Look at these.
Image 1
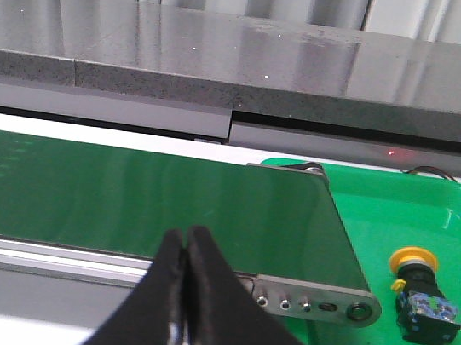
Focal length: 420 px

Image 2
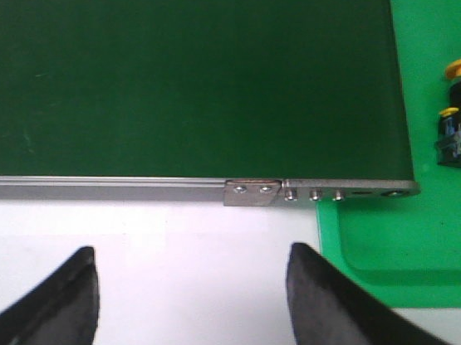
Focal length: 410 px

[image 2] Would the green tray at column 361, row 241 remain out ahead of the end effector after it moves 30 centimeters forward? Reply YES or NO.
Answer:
NO.
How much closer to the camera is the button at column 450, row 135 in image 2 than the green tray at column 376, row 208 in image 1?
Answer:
19.7 centimeters.
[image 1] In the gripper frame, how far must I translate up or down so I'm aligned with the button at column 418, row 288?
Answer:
15.0 centimeters down.
